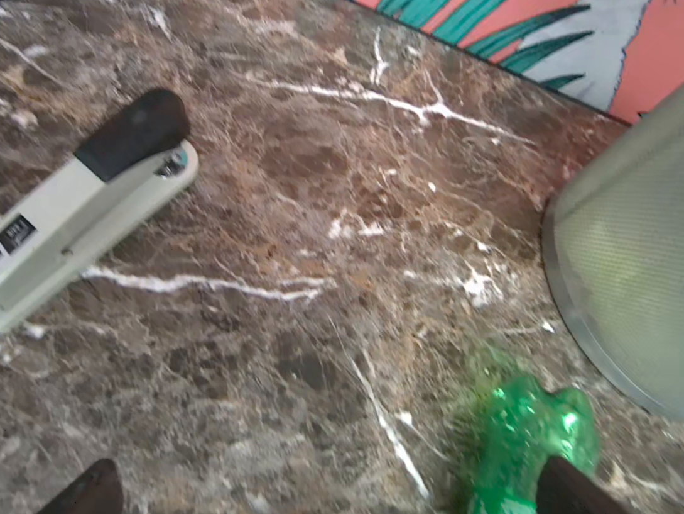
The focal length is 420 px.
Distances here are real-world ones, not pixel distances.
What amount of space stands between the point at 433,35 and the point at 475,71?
0.073 metres

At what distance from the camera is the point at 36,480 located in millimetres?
206

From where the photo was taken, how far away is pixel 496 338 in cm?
32.1

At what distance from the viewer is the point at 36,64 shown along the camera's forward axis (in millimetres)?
284

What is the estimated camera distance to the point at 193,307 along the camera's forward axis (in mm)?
259

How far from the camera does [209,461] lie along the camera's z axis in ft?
0.764

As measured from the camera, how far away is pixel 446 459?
0.276 metres

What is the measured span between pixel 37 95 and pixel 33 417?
0.196 meters

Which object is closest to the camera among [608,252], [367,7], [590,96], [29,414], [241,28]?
[29,414]

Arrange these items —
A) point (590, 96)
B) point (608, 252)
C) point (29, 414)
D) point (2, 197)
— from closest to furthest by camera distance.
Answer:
point (29, 414)
point (2, 197)
point (608, 252)
point (590, 96)

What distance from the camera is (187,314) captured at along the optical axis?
25.7 cm

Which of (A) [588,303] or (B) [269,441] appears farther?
(A) [588,303]

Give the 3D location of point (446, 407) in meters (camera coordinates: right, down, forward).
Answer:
(0.068, 0.092, 0.288)

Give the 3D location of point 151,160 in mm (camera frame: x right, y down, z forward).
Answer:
(-111, -53, 239)

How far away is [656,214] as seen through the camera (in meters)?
0.272

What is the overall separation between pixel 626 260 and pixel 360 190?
0.189 m

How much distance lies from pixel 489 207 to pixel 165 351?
0.904 feet

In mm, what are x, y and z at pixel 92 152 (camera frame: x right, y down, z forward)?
(-134, -53, 220)

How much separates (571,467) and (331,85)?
33.4cm

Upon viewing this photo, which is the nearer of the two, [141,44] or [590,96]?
[141,44]

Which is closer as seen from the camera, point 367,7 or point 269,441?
point 269,441

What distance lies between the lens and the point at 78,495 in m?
0.079

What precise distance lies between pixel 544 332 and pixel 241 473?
24.2 centimetres
